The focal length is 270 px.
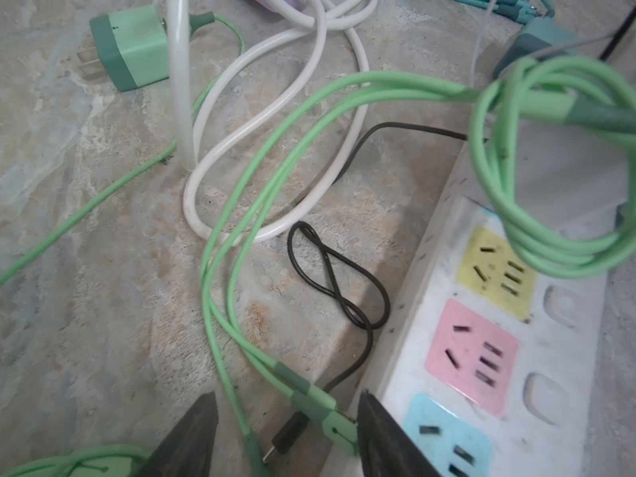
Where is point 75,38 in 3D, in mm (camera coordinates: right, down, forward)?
(-194, -149, 200)

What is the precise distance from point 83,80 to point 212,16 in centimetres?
10.6

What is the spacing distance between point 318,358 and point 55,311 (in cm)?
14.1

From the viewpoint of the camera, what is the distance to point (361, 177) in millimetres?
186

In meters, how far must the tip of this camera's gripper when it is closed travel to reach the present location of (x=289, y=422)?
0.04

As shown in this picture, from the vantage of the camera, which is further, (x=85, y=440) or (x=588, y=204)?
(x=588, y=204)

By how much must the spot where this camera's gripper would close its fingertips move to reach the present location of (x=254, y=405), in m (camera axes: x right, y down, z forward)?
(-0.019, 0.020, 0.033)

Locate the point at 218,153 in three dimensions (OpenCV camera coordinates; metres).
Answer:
(-0.063, -0.050, 0.164)

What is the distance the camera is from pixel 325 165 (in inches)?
7.32

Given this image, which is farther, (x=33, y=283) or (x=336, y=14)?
(x=336, y=14)

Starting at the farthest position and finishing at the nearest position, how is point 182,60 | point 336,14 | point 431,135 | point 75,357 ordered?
point 336,14 → point 431,135 → point 75,357 → point 182,60

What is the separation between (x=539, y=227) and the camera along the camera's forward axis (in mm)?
91

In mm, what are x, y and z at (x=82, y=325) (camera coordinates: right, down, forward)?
(-123, 42, 122)

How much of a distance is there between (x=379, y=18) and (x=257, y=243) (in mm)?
234

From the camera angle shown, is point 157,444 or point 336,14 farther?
point 336,14

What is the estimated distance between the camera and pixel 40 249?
13.3 cm

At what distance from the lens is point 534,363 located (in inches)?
4.84

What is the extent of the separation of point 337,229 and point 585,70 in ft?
0.36

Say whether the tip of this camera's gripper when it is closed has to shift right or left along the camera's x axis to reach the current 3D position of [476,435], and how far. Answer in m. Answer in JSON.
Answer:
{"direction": "right", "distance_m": 0.073}

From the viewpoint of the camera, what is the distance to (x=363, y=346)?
0.14m

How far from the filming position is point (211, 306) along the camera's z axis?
0.14 meters

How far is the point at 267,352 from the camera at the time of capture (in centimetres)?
13.4

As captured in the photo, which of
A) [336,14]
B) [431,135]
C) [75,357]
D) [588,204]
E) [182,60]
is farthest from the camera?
[336,14]

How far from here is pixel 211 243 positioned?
14.4 centimetres

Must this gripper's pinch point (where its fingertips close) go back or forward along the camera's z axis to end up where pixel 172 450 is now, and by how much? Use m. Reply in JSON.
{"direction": "back", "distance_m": 0.031}

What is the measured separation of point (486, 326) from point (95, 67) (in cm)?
29.4

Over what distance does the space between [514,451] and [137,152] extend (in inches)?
9.54
